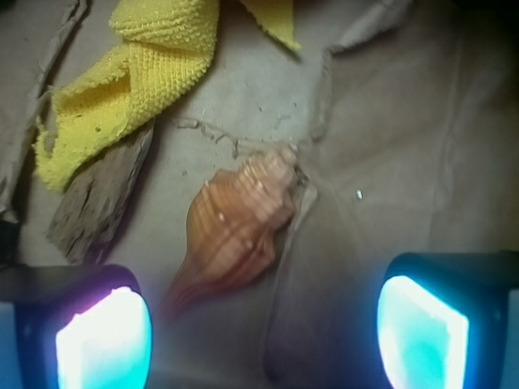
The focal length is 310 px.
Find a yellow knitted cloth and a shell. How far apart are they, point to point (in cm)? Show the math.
Yellow knitted cloth: pixel (164, 19), depth ≈ 9.5 cm
Shell: pixel (237, 211), depth ≈ 9.3 cm
Gap across the image ≈ 6.4 cm
Depth gap = 9.5 − 9.3 = 0.2 cm
Straight-line distance = √(gap across the image² + depth gap²) = √(6.4² + 0.2²) = 6.4 cm
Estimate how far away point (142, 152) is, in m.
0.11
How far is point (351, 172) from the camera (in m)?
0.11
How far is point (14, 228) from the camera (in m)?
0.11
